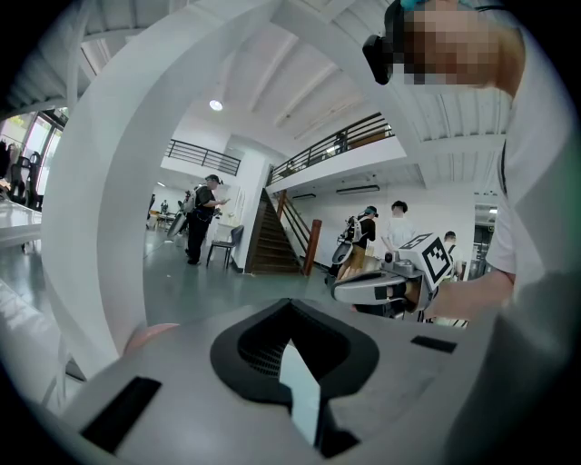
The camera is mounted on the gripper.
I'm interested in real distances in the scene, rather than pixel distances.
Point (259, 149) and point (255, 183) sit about 14.3 ft from each other.
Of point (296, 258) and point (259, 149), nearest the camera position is point (296, 258).
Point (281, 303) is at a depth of 0.3 ft.
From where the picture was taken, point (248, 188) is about 8.6 ft away.
